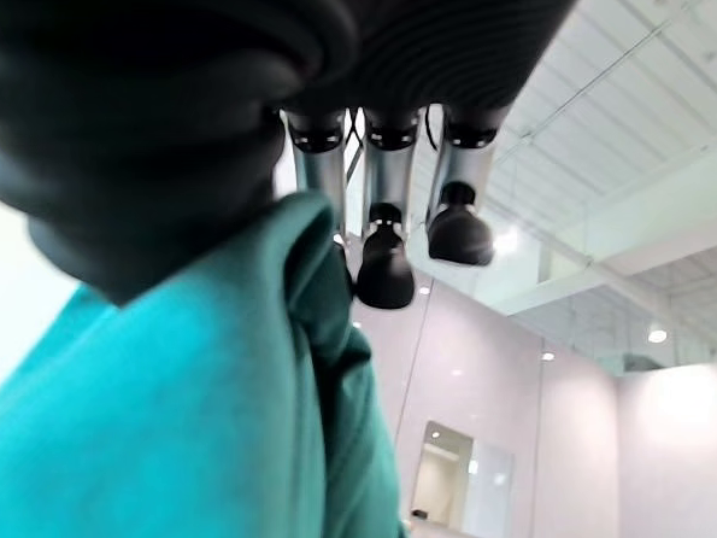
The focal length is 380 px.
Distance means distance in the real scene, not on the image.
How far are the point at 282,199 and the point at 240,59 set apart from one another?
0.028m

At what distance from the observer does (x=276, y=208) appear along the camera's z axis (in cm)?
7.3

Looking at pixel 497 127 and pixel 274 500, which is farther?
pixel 497 127

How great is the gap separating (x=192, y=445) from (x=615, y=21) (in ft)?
6.998

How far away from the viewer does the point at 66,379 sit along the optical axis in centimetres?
5.8

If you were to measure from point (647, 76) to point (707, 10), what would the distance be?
295 mm

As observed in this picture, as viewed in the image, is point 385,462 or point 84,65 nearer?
point 84,65

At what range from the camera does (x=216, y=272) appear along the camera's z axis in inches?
2.49

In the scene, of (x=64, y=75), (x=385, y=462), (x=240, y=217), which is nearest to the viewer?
(x=64, y=75)

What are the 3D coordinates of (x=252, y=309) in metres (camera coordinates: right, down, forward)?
(-0.017, 0.007, 0.062)

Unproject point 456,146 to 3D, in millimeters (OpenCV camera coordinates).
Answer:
(27, -34, 108)

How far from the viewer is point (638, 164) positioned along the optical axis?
81.04 inches

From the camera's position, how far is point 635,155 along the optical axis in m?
2.017

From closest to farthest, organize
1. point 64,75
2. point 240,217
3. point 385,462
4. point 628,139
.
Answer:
point 64,75, point 240,217, point 385,462, point 628,139

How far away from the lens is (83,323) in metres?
0.080

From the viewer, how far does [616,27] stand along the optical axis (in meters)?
1.614

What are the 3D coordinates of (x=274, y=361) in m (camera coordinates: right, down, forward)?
(-0.014, 0.015, 0.060)

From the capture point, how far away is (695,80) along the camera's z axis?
1672 mm

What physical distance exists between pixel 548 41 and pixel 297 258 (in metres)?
0.061

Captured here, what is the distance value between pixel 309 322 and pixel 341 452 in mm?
29

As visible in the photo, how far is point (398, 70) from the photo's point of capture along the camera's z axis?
7.1 centimetres

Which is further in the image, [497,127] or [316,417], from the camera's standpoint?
[497,127]
